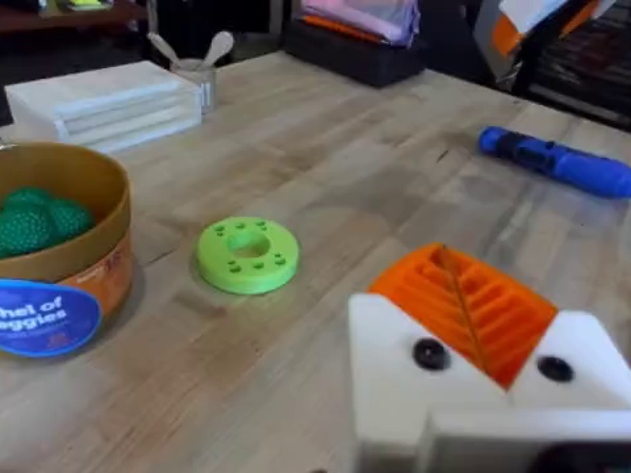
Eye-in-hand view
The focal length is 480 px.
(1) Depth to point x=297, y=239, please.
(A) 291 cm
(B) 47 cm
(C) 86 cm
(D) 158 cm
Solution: (B) 47 cm
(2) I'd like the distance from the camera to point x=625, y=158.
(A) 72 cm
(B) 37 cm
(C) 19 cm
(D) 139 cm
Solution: (A) 72 cm
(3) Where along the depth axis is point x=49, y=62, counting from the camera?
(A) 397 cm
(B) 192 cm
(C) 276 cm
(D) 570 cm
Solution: (C) 276 cm
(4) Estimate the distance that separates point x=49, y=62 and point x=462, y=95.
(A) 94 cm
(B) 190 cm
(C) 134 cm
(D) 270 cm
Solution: (D) 270 cm
